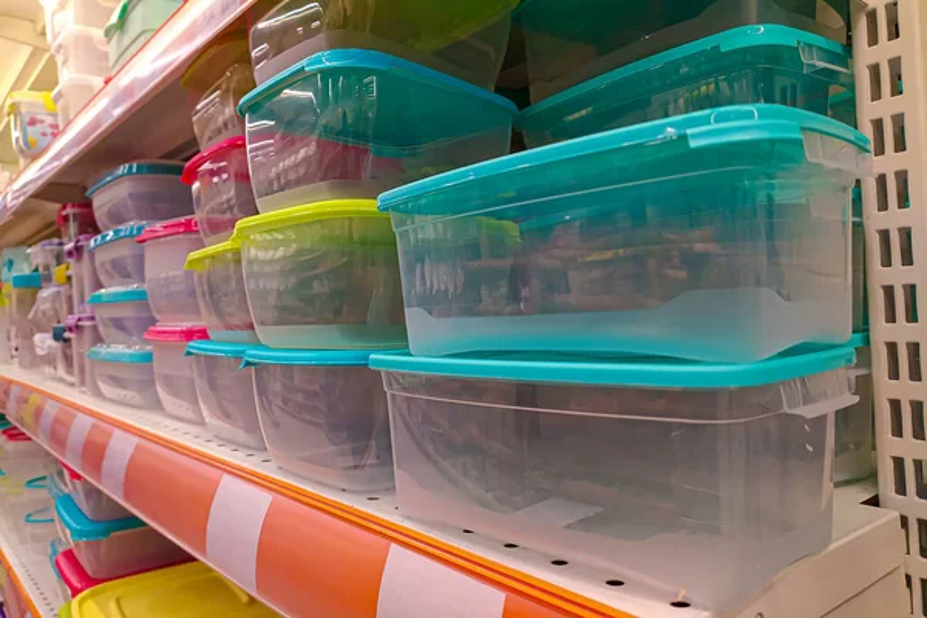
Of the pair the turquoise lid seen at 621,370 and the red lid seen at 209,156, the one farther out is the red lid.
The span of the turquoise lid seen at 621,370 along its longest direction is 28.8 centimeters.
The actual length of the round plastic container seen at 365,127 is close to 23.6 centimeters.
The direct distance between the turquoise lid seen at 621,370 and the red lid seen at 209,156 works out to 63.6 centimeters.
